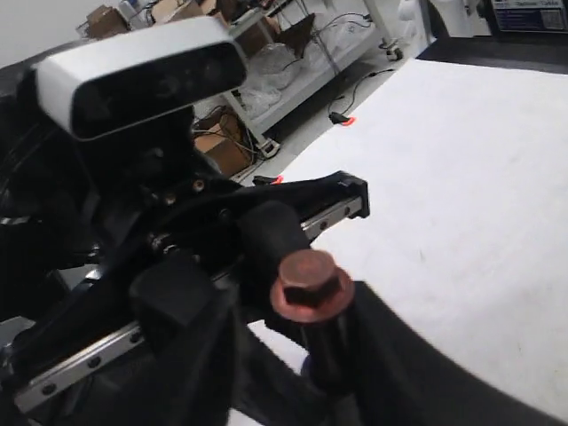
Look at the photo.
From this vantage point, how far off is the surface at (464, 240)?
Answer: 426 mm.
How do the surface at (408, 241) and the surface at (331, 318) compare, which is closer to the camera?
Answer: The surface at (331, 318).
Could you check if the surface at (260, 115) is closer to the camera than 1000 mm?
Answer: No.
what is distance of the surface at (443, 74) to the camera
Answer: 674 mm.
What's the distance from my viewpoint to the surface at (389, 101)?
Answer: 702 mm.
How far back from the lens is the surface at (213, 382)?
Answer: 76 mm.
